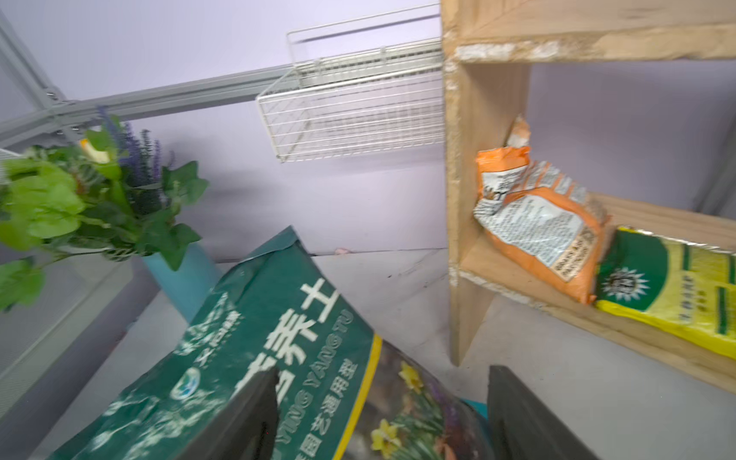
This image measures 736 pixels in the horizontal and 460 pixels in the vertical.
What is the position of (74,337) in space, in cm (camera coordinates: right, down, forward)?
(-45.6, 15.6, 47.4)

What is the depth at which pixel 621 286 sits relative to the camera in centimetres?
25.0

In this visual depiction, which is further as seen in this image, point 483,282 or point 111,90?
point 111,90

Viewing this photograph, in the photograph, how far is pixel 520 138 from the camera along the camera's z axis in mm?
313

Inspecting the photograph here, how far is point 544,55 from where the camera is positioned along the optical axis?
16.5cm

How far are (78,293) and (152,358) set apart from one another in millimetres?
190

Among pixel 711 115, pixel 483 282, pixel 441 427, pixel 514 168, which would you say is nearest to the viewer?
pixel 441 427

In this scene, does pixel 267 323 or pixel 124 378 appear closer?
pixel 267 323

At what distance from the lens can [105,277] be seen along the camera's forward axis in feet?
1.656

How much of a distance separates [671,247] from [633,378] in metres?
0.242

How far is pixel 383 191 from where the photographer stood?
1.917 ft

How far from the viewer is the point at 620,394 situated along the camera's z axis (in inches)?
15.34

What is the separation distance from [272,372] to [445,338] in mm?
453

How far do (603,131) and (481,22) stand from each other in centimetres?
41.0

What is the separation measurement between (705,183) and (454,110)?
0.614m

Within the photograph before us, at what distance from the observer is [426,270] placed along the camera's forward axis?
24.23 inches

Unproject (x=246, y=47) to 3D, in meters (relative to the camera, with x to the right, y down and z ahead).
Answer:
(-0.193, -0.271, 0.460)

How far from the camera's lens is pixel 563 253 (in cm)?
26.7

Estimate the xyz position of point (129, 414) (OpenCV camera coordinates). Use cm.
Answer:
(-15.6, 11.2, 20.0)

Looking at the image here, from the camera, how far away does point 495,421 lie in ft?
0.292

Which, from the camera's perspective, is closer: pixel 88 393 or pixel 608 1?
pixel 608 1

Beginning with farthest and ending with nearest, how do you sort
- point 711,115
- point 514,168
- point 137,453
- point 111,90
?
1. point 111,90
2. point 711,115
3. point 514,168
4. point 137,453

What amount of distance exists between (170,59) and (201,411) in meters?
0.522
